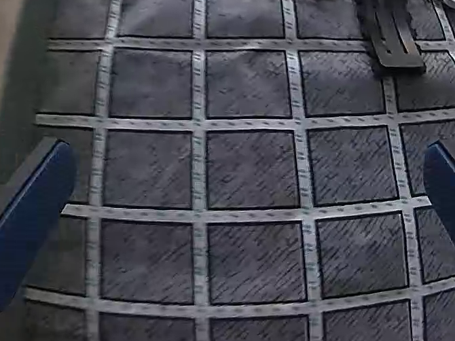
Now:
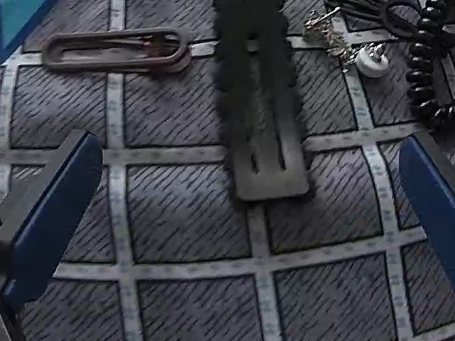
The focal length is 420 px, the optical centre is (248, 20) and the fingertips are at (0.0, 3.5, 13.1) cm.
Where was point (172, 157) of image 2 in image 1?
[329, 46]
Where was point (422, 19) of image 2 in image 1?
out of view
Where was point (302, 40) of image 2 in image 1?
out of view
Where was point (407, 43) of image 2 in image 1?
out of view
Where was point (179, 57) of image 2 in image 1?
out of view
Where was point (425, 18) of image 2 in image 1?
out of view
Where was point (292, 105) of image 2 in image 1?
[406, 18]
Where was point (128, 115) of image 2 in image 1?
[299, 17]
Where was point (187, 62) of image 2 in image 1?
out of view
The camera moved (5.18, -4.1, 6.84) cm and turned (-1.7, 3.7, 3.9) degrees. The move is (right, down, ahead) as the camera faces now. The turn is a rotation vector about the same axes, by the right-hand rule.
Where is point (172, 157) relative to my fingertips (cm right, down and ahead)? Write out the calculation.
Match in image 1: (329, 46)
Lens distortion: small
With the camera's turn undone = (329, 46) rotated by (1.7, -3.7, -3.9) degrees = (302, 29)
Shift in x = 302 - 172 = 130 px
Pixels from centre = 302 - 248 = 54 px
Depth = (focal length · move right - pixels from centre · move ahead) / shift = (420 · 5.18 - 54 · 6.84) / 130 = (2175.6 - 369.36) / 130 = 1806.24 / 130 = 13.9 cm
Right of the camera ≈ -2.6 cm
Down from the camera ≈ 4.7 cm
From the fingertips = (right, down, depth) - fingertips = (-2.6, 4.7, 13.9) - (0.0, 3.5, 13.1) = (-2.6, 1.2, 0.8) cm
Between the fingers? maybe
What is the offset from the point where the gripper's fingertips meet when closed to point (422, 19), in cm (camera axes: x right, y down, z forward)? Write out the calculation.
Match in image 1: out of view, so can't triangulate
Depth ≈ 14.9 cm
Right of the camera ≈ 6.5 cm
Down from the camera ≈ 0.0 cm
From the fingertips = (right, down, depth) - fingertips = (6.5, 0.0, 14.9) - (0.0, 3.5, 13.1) = (6.5, -3.5, 1.8) cm
Between the fingers? no
